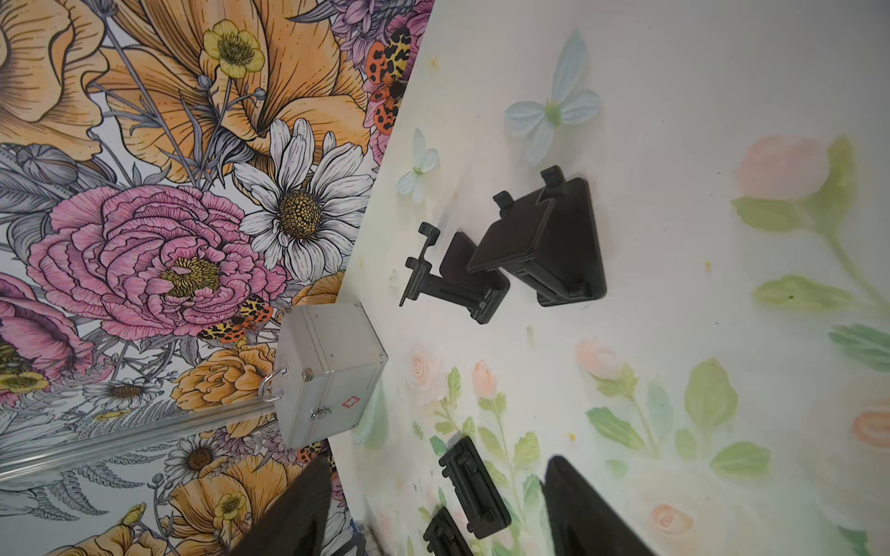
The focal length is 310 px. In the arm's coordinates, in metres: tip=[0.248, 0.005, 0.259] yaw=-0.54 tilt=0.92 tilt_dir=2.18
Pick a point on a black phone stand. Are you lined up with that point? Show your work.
Black phone stand: at (542, 244)
Where the gripper would land if lowered straight down: (680, 330)
Gap right in the image ~ -0.068 m
Gap up in the image ~ 0.064 m
Image right, in the arm's axes = (cos(yaw), sin(yaw)) = (cos(-0.54), sin(-0.54)) = (0.858, -0.514)
Image up, in the arm's axes = (-sin(yaw), cos(yaw)) = (0.514, 0.858)
Move = gap right * image right + gap up * image up = -0.068 * (0.858, -0.514) + 0.064 * (0.514, 0.858) = (-0.025, 0.090) m
New position = tip + move = (0.248, 0.005) + (-0.025, 0.090) = (0.223, 0.095) m
Distance to move = sqrt((-0.025)**2 + 0.090**2) = 0.093 m
Lined up (within 0.02 m)? 0.093 >= 0.02, so no
